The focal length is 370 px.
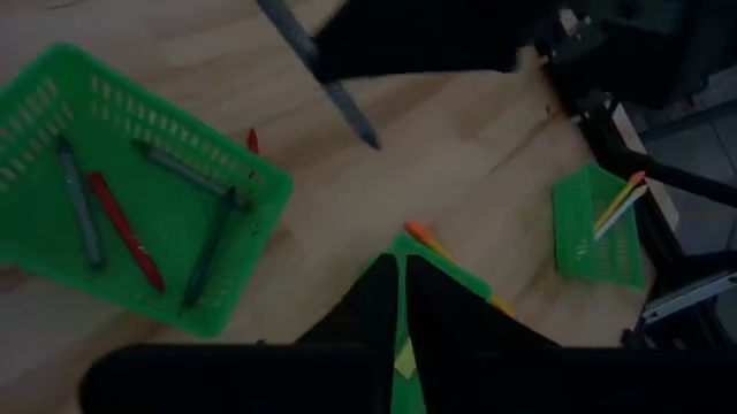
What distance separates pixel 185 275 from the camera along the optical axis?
0.850 ft

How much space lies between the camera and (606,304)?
1.748 feet

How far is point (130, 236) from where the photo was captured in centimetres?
24.1

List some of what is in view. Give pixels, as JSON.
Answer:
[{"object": "yellow eraser", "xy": [405, 359]}]

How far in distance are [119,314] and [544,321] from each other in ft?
1.433

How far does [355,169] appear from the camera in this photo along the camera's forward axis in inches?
14.05

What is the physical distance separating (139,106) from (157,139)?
0.028 meters

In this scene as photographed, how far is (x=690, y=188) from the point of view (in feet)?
1.806

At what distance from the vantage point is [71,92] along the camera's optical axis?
0.223 meters

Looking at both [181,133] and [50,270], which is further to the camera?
[181,133]

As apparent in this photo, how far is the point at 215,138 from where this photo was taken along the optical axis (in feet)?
0.777

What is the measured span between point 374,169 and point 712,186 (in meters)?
0.516

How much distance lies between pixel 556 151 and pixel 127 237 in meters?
0.545

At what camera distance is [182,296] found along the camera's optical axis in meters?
0.255

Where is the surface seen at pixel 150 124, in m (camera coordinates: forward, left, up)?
(0.241, 0.144, 0.056)

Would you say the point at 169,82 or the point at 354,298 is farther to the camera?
the point at 169,82

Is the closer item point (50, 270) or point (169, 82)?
point (50, 270)

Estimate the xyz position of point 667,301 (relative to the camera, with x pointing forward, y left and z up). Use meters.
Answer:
(0.578, -0.465, -0.144)
